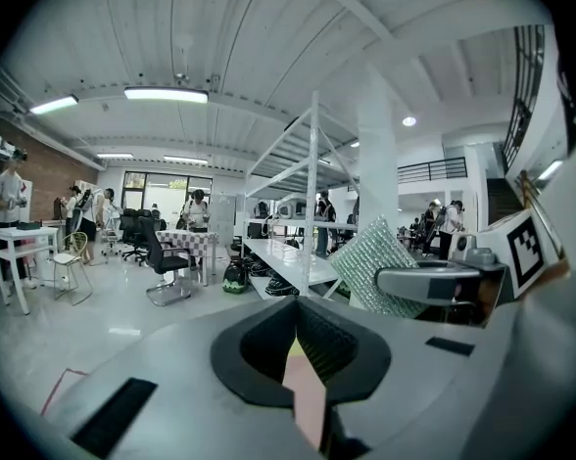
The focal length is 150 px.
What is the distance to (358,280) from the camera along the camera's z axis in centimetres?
16.0

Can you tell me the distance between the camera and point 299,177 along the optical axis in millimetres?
1391

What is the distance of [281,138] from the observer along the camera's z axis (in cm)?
134.0

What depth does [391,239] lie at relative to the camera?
135 millimetres

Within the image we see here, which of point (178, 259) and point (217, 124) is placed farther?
point (217, 124)

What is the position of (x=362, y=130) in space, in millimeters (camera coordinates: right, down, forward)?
(629, -839, 1015)

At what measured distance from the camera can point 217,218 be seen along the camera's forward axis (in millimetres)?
4979

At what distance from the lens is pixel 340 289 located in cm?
147.1

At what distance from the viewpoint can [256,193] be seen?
2205 millimetres

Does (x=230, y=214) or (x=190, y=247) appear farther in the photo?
(x=230, y=214)

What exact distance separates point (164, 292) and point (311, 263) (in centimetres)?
197.9

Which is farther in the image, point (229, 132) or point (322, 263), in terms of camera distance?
point (229, 132)

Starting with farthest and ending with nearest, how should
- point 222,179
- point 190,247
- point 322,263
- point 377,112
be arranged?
point 222,179 → point 190,247 → point 322,263 → point 377,112

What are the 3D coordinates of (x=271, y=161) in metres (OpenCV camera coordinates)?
(-0.237, -0.995, 1.999)

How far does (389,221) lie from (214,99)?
2.754 meters

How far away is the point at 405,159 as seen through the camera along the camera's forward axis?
510.9 cm

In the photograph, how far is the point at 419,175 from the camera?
4784 millimetres

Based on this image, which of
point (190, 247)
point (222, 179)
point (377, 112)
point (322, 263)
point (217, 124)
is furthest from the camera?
point (222, 179)

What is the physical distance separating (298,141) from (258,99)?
137.0cm

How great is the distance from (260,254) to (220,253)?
2.901m

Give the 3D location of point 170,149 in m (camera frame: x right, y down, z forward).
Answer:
(-3.020, -2.047, 2.927)

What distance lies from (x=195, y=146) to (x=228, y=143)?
2.937ft

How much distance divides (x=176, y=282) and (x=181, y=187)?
370.3 centimetres
